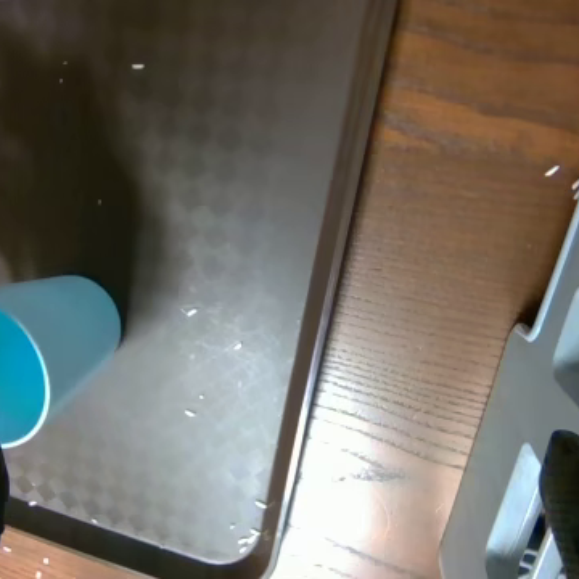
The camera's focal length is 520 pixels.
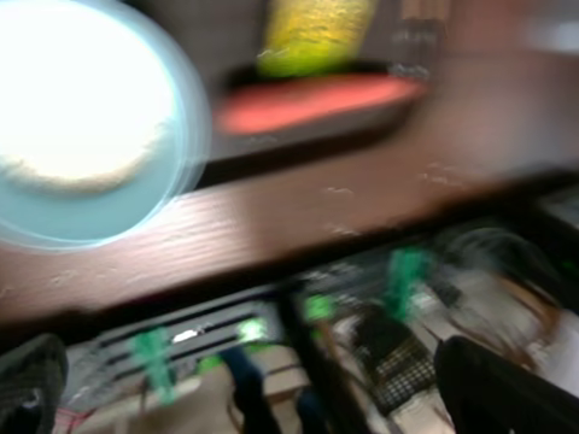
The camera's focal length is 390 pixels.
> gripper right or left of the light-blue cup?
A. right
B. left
A. right
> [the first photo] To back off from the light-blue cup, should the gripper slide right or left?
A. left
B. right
B. right
